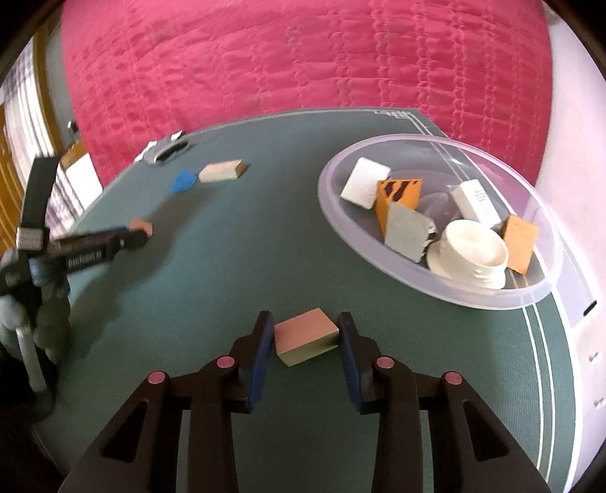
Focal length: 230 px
The span of the wooden block at (310, 334) from edge to edge is 0.031 m.
From the camera's viewpoint, the farther of the wooden block at (310, 334) and the obstructing plastic bowl is the obstructing plastic bowl.
The camera is separated from the white cup by 0.123 m.
